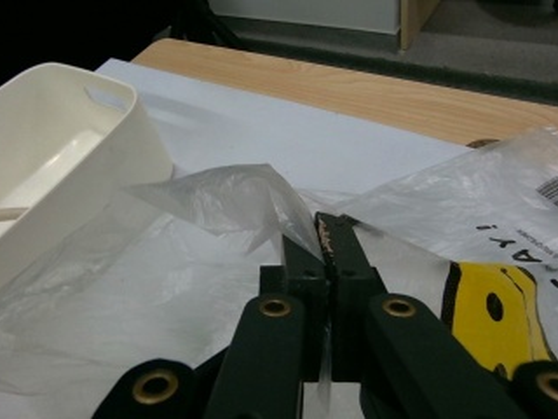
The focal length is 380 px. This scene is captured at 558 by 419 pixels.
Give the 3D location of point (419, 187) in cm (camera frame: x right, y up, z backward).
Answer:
(11.3, 1.8, -30.6)

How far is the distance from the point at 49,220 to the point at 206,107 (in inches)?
8.98

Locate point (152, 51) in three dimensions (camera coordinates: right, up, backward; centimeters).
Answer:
(-20.0, 25.0, -59.6)

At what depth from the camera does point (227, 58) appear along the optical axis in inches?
20.95

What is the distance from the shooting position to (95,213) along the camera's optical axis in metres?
0.299

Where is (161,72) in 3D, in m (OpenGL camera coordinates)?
(-0.160, 0.186, -0.513)

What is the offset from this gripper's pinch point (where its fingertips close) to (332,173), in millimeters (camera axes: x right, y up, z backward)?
(39, 40, -226)

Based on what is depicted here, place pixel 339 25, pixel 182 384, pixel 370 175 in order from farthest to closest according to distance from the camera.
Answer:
1. pixel 339 25
2. pixel 370 175
3. pixel 182 384

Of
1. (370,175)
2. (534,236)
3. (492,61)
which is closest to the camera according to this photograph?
(534,236)

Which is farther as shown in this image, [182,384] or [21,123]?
[21,123]

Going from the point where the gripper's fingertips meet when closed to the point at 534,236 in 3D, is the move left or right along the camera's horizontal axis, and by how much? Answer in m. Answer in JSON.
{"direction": "right", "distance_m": 0.166}

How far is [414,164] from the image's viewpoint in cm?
32.4

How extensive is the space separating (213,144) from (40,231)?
18.8 cm

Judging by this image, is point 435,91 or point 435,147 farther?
point 435,91

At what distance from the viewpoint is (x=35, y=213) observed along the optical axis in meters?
0.257

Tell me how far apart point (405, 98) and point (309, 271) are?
37.0cm

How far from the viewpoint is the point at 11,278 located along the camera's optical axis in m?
0.263

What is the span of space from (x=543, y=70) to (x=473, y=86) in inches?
8.15

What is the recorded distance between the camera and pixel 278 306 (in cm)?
7.1

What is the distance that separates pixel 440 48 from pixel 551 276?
4.443 feet

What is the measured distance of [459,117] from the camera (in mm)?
370

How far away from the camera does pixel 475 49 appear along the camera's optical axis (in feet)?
4.293

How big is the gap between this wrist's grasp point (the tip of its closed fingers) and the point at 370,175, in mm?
228

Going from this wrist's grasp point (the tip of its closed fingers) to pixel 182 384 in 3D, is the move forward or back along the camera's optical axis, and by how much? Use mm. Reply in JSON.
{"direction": "back", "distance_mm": 58}

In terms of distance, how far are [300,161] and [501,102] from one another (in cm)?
20.6

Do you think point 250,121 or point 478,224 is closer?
point 478,224

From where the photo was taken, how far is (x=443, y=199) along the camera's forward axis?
295mm
